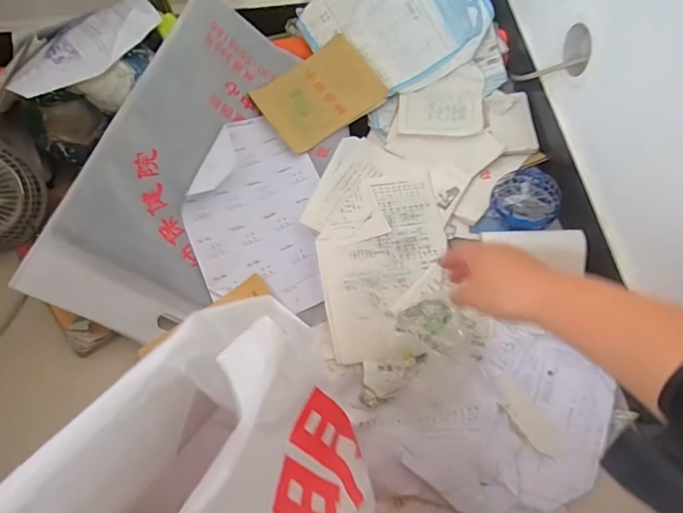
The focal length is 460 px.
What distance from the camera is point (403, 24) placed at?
0.779 metres

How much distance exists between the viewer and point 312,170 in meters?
0.706

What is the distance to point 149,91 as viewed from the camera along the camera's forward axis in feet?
2.058

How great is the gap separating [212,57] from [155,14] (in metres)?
0.090

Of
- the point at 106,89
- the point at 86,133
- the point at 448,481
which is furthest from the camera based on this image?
the point at 86,133

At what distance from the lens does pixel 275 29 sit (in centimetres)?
81.1

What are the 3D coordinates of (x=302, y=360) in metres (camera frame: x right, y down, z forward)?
(-0.034, 0.091, 0.405)

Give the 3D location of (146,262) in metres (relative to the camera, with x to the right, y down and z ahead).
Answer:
(-0.258, 0.008, 0.615)

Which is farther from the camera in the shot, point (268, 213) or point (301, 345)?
point (268, 213)

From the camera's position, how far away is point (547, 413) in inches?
22.56

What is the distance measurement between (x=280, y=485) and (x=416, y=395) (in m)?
0.254

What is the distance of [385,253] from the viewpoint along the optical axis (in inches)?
25.67

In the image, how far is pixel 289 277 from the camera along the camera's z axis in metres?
0.655

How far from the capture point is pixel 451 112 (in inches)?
29.61

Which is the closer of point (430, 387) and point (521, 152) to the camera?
point (430, 387)

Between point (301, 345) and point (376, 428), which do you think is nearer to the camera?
point (301, 345)

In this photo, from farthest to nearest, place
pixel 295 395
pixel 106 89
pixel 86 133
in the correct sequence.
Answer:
pixel 86 133, pixel 106 89, pixel 295 395

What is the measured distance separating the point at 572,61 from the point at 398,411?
0.536 meters

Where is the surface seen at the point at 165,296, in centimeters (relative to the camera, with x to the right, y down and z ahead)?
(-23.7, 5.3, 62.4)

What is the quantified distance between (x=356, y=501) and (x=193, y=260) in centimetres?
39.2

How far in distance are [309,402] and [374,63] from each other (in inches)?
23.25

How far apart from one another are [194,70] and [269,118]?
0.417 feet

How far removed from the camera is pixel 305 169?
0.707m
